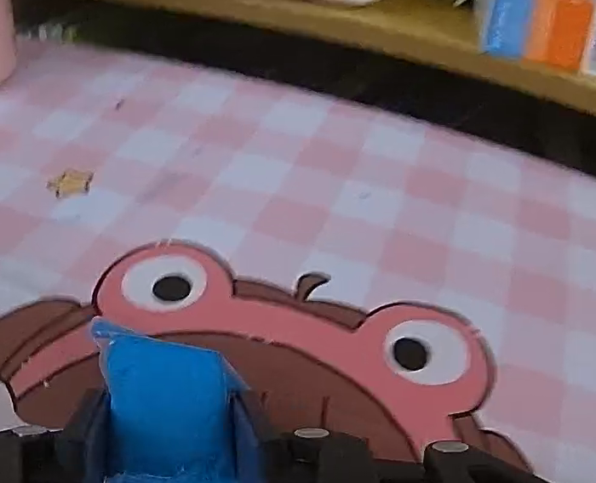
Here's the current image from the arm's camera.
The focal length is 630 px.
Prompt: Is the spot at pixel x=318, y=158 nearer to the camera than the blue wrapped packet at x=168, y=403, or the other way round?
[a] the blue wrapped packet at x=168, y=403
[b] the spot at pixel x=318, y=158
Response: [a] the blue wrapped packet at x=168, y=403

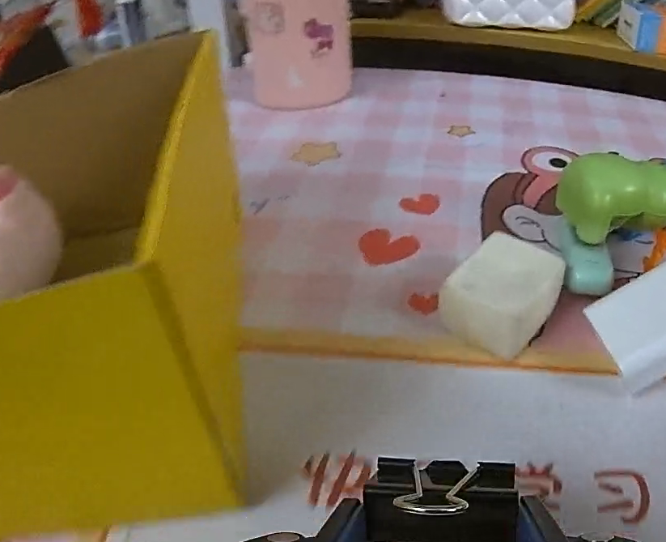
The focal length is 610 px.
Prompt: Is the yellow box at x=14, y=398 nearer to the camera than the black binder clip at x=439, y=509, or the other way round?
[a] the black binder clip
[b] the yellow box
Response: [a] the black binder clip

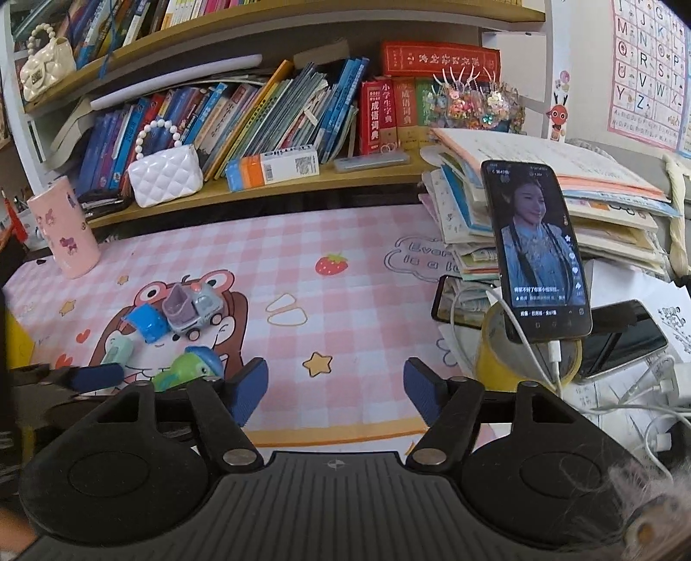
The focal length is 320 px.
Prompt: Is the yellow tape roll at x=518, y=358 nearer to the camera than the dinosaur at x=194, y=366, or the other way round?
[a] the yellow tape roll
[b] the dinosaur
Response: [a] the yellow tape roll

